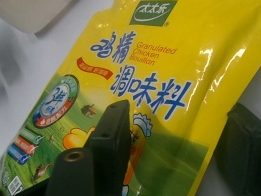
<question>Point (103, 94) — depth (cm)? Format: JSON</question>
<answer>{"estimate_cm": 12.7}</answer>
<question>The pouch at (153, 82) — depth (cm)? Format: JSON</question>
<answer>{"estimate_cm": 10.0}</answer>
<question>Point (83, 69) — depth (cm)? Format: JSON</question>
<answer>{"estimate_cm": 16.0}</answer>
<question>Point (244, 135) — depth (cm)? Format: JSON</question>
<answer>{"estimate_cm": 6.6}</answer>
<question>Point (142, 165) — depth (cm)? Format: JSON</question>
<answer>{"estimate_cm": 8.7}</answer>
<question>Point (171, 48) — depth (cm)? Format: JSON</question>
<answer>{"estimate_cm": 10.1}</answer>
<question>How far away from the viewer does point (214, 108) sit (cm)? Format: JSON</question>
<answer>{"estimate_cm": 8.1}</answer>
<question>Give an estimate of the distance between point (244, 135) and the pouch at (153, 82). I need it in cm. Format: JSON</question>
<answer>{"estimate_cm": 4.7}</answer>
